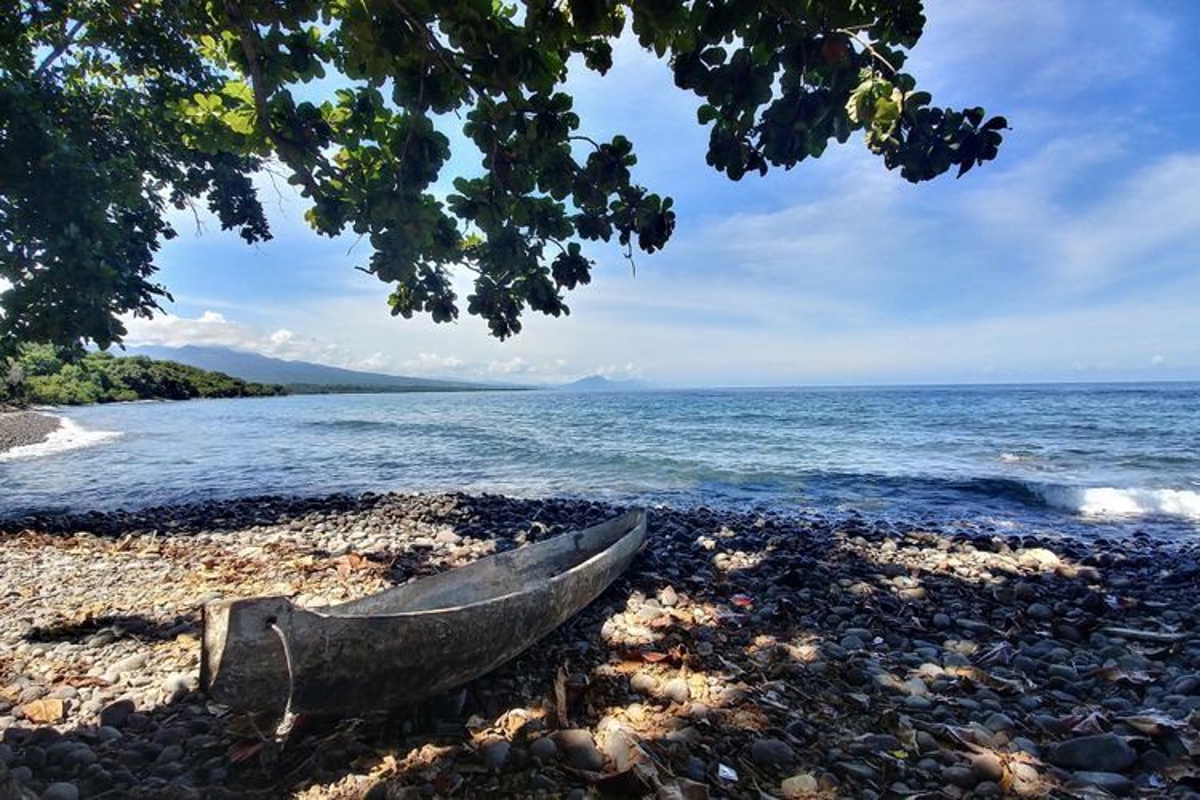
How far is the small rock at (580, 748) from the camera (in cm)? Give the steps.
Opposite edges: (559, 752), (600, 752)
Actual size ≈ 25.1 cm
Size in pixels = 600 - 559 = 41 px
Focal length ≈ 510 px
Distance from the camera = focal length * actual size / size in pixels = 510 * 25.1 / 41 = 312.2 cm
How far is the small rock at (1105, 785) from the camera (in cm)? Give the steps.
Opposite edges: (1071, 776), (1132, 788)
Actual size ≈ 34.6 cm
Size in pixels = sqrt((1132 - 1071)^2 + (788 - 776)^2) = 62 px
Distance from the camera = focal length * actual size / size in pixels = 510 * 34.6 / 62 = 284.6 cm
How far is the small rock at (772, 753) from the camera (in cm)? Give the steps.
Opposite edges: (750, 751), (794, 753)
Actual size ≈ 27.4 cm
Size in pixels = sqrt((794 - 750)^2 + (753 - 751)^2) = 44 px
Distance from the camera = focal length * actual size / size in pixels = 510 * 27.4 / 44 = 317.6 cm
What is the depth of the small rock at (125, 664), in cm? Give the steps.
Opposite edges: (107, 672), (148, 656)
Actual size ≈ 35.0 cm
Size in pixels = sqrt((148 - 107)^2 + (672 - 656)^2) = 44 px
Distance from the camera = focal length * actual size / size in pixels = 510 * 35.0 / 44 = 405.7 cm
